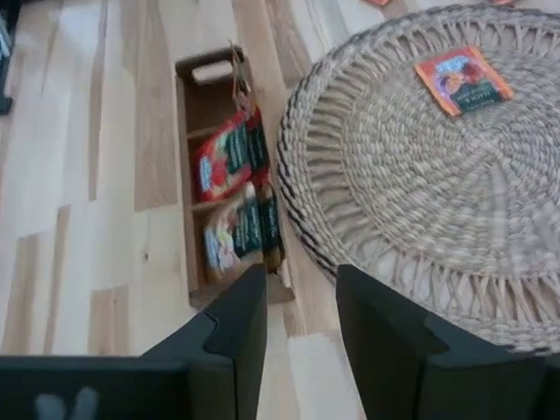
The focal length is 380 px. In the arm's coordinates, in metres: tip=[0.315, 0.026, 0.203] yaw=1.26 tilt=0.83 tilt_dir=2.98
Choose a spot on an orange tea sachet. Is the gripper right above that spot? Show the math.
Orange tea sachet: at (460, 77)
Going straight down, the gripper lands at: (323, 356)
Offset right in the image ≈ 0.154 m
Offset up in the image ≈ 0.262 m
Image right, in the arm's axes = (cos(yaw), sin(yaw)) = (cos(1.26), sin(1.26)) = (0.306, 0.952)
Image up, in the arm's axes = (-sin(yaw), cos(yaw)) = (-0.952, 0.306)
Move = offset right × image right + offset up × image up = 0.154 × (0.306, 0.952) + 0.262 × (-0.952, 0.306) = (-0.202, 0.227) m
Goal = tip + move = (0.315, 0.026) + (-0.202, 0.227) = (0.113, 0.253) m
Length of the move = √((-0.202)² + 0.227²) = 0.304 m
Lined up (within 0.02 m)? 0.304 ≥ 0.02, so no
